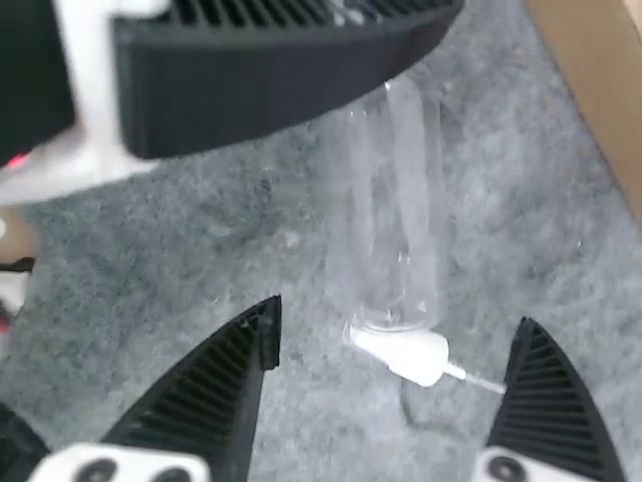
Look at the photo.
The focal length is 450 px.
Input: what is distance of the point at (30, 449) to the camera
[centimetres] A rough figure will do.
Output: 20
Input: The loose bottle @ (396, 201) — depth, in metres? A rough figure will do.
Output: 0.18
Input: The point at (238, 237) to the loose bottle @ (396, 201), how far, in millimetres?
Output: 66
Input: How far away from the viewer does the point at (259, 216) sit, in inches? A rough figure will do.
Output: 7
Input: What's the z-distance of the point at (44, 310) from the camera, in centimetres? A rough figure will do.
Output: 19
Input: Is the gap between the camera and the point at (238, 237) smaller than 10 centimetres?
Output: Nope.
